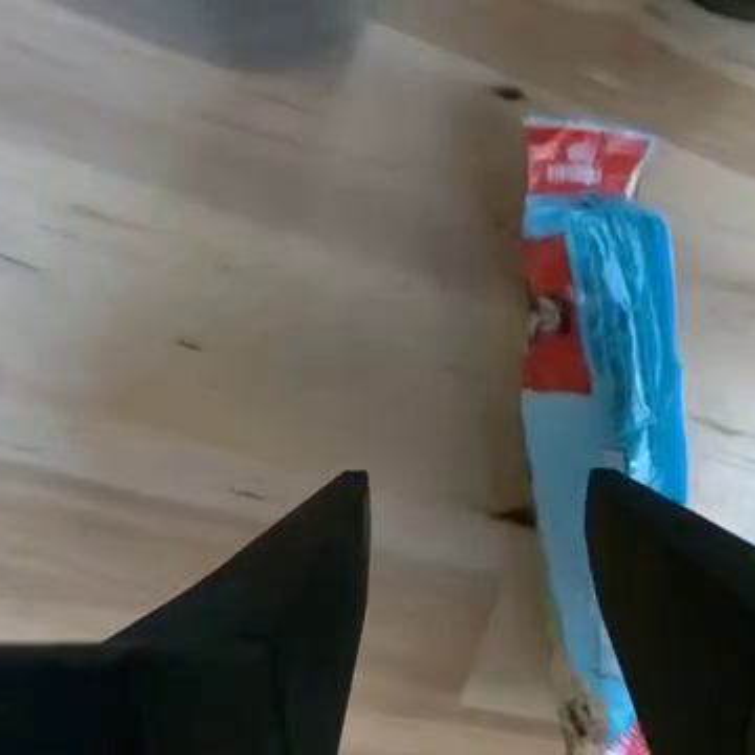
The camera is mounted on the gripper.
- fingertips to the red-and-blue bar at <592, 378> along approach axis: 2.1 cm
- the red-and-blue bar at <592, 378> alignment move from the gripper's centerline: right: 2.2 cm, up: 1.2 cm
